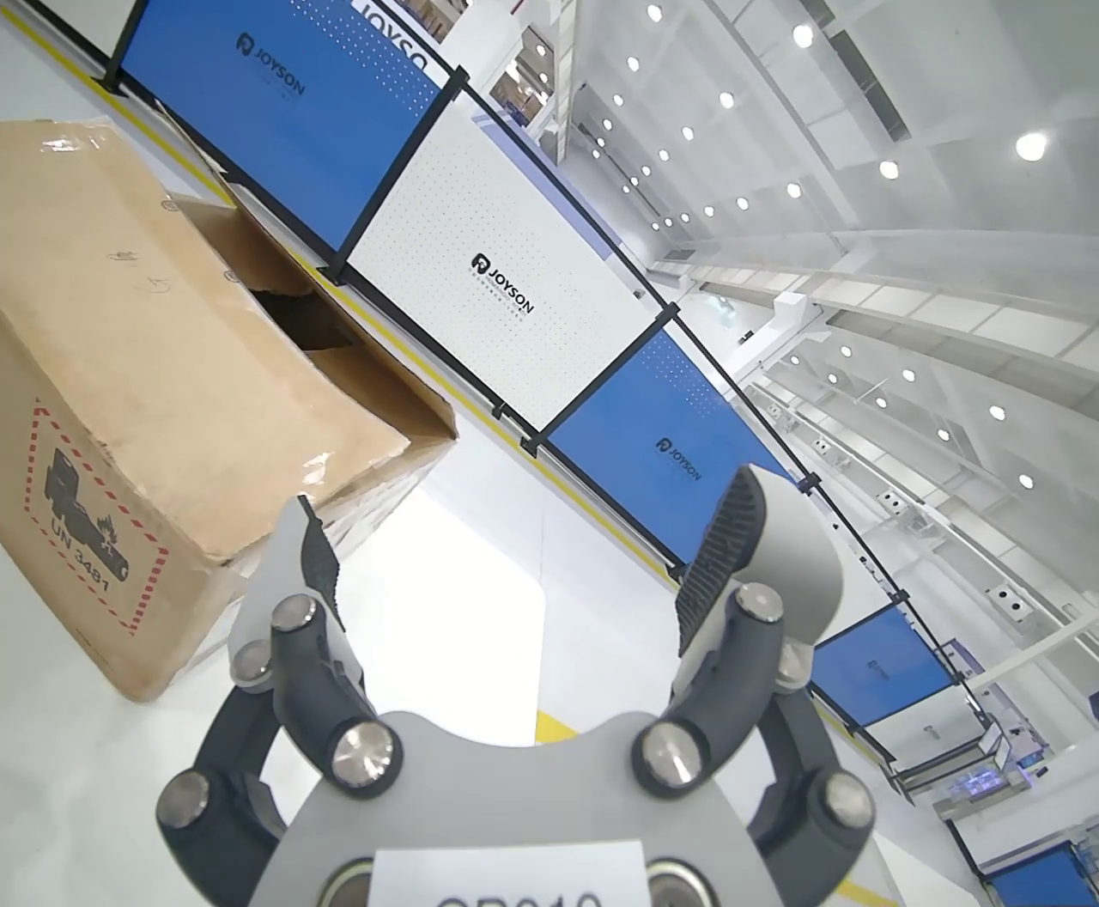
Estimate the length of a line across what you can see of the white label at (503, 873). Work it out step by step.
True size ≈ 3.2 cm
Opposite edges: (372, 873), (645, 873)
Size in pixels = 645 - 372 = 273 px
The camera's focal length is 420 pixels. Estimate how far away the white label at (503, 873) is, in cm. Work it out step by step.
Depth = focal length * true size / size in pixels = 420 * 3.2 / 273 = 4.9 cm
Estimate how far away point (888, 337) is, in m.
5.241
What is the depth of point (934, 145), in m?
3.753
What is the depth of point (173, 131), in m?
1.955
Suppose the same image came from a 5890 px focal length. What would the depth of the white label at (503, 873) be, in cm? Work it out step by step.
Depth = focal length * true size / size in pixels = 5890 * 3.2 / 273 = 69.0 cm
